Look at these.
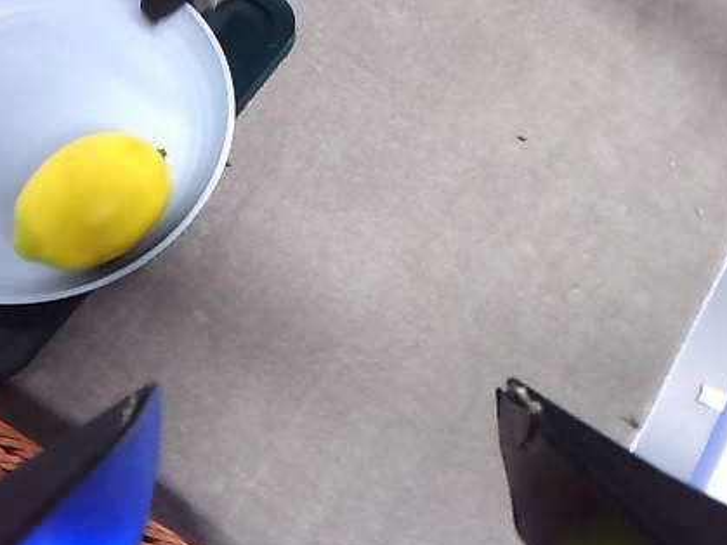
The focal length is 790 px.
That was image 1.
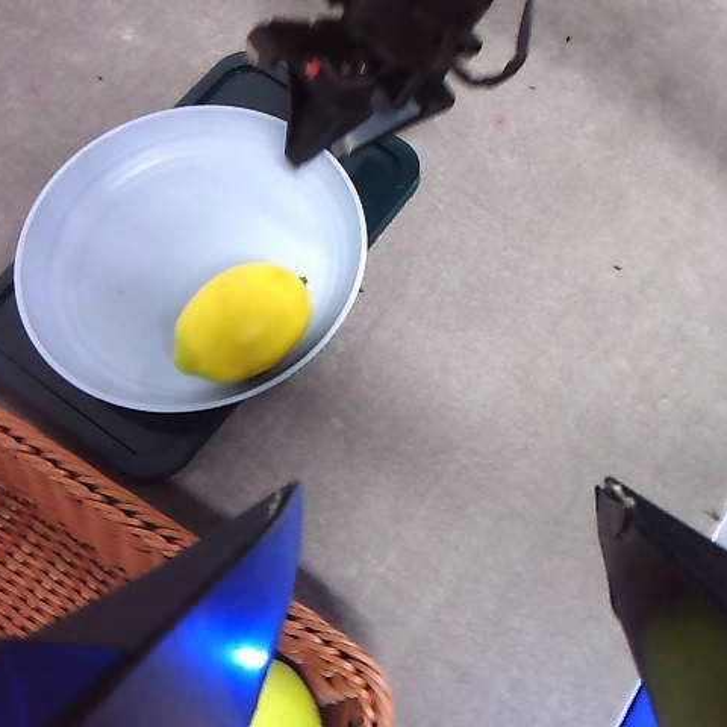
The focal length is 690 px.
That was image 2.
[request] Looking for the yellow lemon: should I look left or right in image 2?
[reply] left
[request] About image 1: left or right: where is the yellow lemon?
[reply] left
